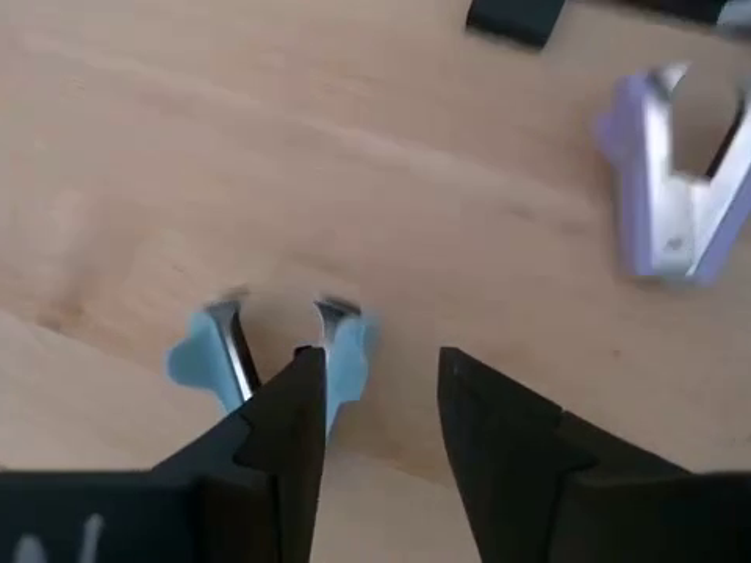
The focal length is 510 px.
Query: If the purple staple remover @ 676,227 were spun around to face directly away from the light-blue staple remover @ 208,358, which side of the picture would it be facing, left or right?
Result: Right.
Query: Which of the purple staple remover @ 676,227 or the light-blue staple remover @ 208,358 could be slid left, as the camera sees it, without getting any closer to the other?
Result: The light-blue staple remover.
